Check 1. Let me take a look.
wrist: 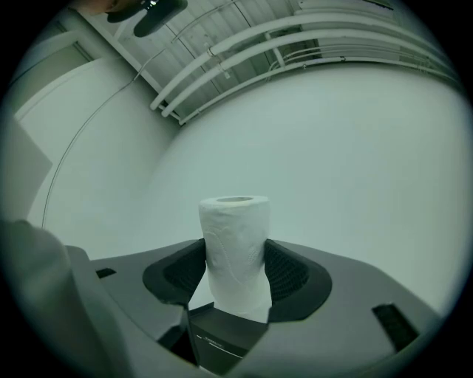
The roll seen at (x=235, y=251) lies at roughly eight centimetres from the camera.
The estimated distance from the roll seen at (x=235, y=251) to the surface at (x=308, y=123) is forty-six centimetres.
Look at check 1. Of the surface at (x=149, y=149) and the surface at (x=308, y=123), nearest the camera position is the surface at (x=308, y=123).
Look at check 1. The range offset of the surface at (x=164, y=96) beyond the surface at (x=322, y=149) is sixty-one centimetres.
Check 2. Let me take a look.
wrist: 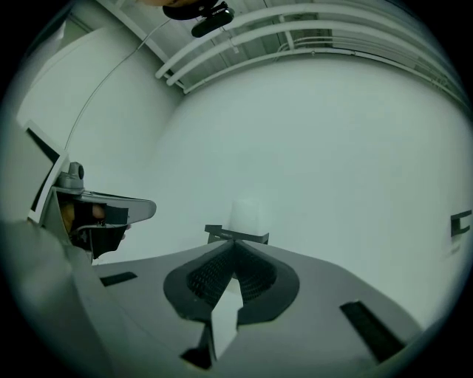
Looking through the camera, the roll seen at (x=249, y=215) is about thirty-eight centimetres away.
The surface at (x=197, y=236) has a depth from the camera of forty-three centimetres.
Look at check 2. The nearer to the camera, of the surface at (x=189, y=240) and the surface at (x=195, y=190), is the surface at (x=189, y=240).
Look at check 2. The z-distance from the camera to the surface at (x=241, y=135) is fifty-one centimetres.
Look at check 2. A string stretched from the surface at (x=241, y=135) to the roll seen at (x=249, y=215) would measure thirty-seven centimetres.
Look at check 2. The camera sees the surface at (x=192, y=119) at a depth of seventy-nine centimetres.
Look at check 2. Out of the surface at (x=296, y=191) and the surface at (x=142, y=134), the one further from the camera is the surface at (x=142, y=134).
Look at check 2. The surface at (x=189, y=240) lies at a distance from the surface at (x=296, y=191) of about forty-seven centimetres.
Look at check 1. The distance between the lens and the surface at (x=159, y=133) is one hundred eight centimetres.
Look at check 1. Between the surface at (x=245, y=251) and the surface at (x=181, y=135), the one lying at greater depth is the surface at (x=181, y=135).
